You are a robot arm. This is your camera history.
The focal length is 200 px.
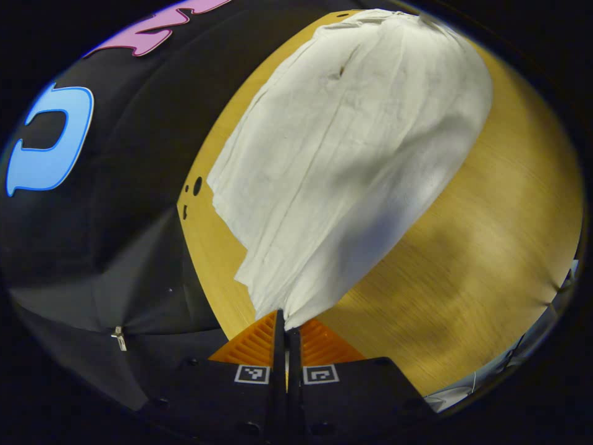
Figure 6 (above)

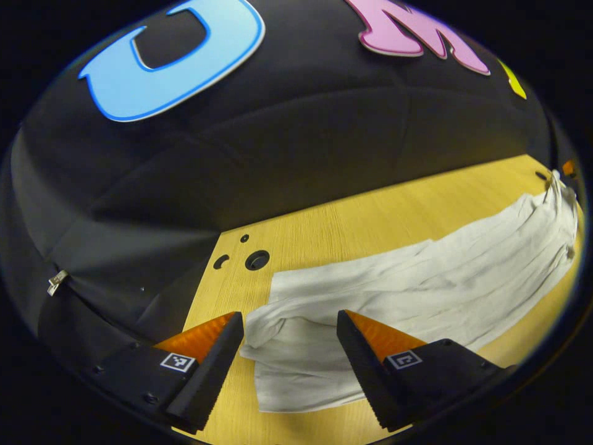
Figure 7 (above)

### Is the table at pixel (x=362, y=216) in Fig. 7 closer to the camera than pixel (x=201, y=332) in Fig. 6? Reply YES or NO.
YES

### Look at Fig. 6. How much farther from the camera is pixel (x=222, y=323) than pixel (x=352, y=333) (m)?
roughly 0.136m

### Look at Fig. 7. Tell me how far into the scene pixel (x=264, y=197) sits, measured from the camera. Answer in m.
roughly 0.397m

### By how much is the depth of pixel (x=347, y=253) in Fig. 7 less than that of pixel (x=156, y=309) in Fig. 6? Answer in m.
0.163m

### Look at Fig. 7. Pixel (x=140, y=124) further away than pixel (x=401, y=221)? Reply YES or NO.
NO

